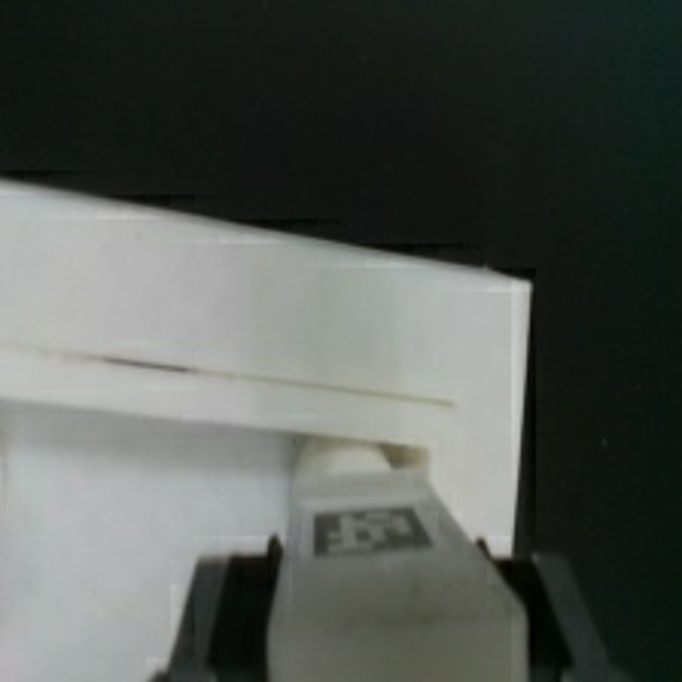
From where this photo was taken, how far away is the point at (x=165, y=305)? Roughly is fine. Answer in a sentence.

The distance between the camera and the point at (x=165, y=305) comes out to 117 mm.

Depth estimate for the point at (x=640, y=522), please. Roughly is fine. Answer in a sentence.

The point at (x=640, y=522) lies at roughly 180 mm from the camera.

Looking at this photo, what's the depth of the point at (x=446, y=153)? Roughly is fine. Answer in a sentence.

From where the picture was taken, the point at (x=446, y=153) is about 155 mm away.

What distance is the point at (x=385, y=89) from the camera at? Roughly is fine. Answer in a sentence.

In camera coordinates, the point at (x=385, y=89) has a depth of 150 mm.

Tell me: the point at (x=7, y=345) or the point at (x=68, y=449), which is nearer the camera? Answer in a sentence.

Between the point at (x=7, y=345) and the point at (x=68, y=449), the one that comes first in depth is the point at (x=7, y=345).

